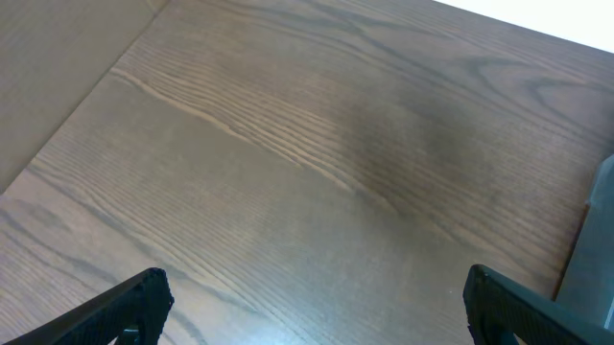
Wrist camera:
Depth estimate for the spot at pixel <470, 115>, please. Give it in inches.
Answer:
16.8 in
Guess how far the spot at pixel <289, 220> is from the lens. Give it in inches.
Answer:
15.7 in
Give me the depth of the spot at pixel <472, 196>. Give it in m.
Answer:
0.388 m
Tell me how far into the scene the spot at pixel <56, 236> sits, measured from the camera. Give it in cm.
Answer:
42.2 cm
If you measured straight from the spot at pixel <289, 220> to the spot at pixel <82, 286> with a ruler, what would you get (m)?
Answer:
0.279 m
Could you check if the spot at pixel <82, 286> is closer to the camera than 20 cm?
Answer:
no
